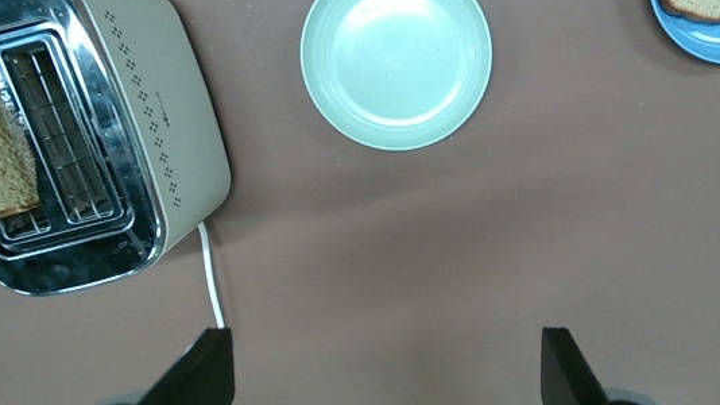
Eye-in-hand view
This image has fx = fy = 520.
Operator: Nudging the toaster sideways with fingers on its right side in the camera's view: away from the gripper or toward the gripper?
Robot: Away from the gripper
Operator: From the camera's view, which way, right or left, would the gripper need to slide to meet the toaster?
Robot: Left
